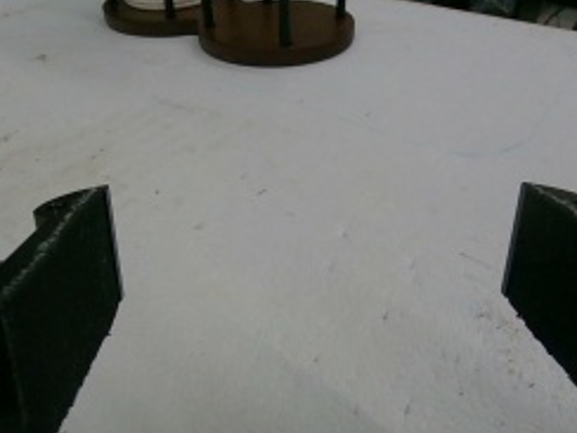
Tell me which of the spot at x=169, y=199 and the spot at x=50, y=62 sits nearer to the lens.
the spot at x=169, y=199
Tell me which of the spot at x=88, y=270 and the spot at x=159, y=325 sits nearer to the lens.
the spot at x=88, y=270
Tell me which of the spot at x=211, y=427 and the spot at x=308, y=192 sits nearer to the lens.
the spot at x=211, y=427
